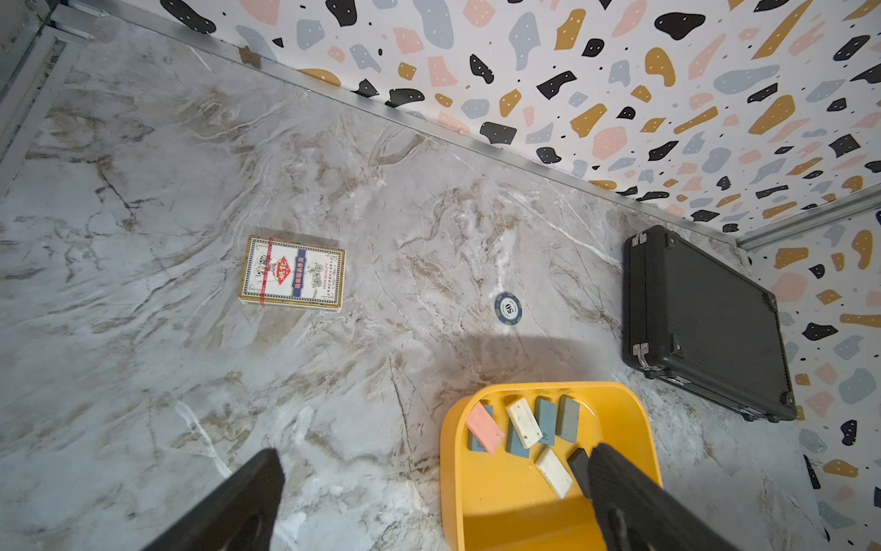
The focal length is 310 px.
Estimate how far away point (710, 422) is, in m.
0.484
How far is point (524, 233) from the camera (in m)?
0.443
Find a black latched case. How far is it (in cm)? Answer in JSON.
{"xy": [702, 328], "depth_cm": 43.6}
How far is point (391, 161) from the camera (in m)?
0.391
